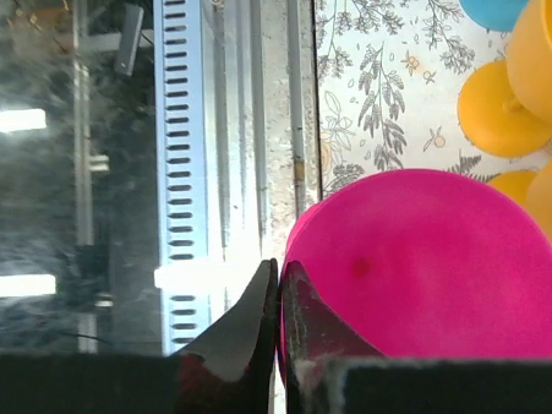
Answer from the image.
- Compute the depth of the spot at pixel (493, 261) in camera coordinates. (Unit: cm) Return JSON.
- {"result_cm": 14.8}
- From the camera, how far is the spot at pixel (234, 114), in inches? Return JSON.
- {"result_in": 15.1}
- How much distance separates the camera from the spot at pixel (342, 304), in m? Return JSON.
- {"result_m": 0.164}
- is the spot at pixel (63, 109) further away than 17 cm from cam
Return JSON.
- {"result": true}
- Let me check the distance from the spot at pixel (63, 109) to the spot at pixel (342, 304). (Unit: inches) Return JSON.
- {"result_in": 13.0}
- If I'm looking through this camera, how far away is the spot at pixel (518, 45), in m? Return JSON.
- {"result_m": 0.227}
